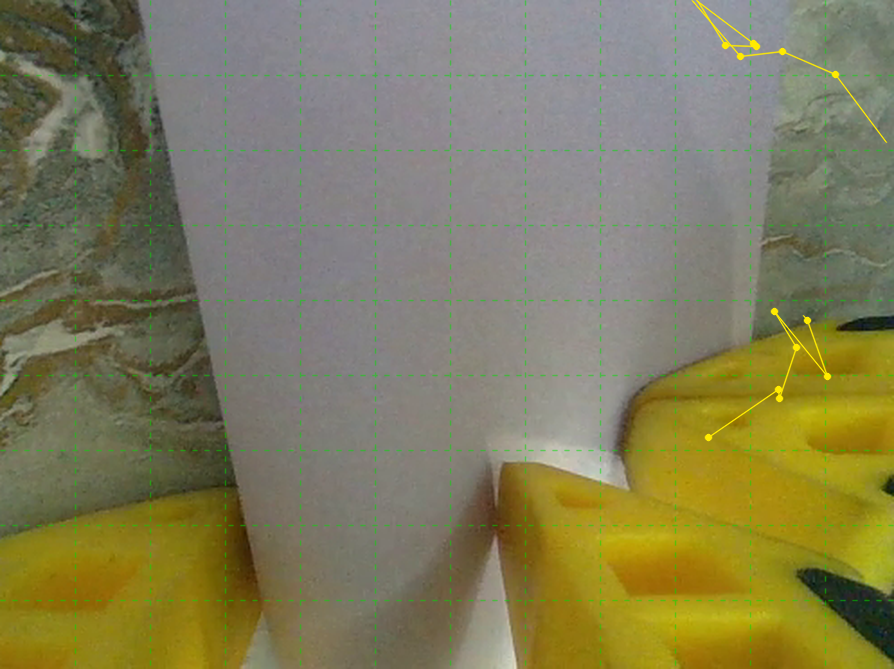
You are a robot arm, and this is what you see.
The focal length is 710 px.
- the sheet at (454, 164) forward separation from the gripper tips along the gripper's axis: 0.2 inches
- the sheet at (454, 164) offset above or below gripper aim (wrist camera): up 1.8 inches
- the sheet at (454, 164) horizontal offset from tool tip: right 0.4 inches
